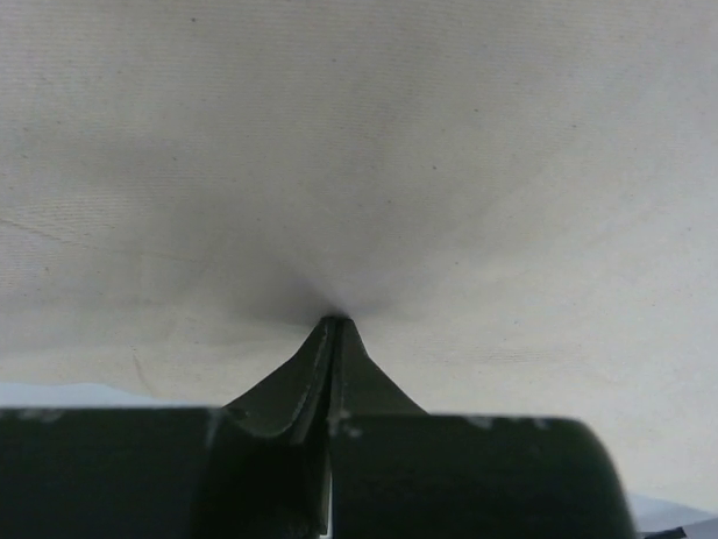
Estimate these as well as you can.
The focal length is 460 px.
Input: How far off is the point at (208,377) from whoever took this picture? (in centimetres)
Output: 16.3 centimetres
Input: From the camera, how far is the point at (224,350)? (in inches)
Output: 5.9 inches
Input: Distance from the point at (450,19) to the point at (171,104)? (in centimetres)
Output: 5.2 centimetres
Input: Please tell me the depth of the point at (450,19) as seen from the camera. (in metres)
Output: 0.078 metres
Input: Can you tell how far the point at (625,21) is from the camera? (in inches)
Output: 3.2 inches
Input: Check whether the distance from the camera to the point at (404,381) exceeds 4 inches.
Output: yes
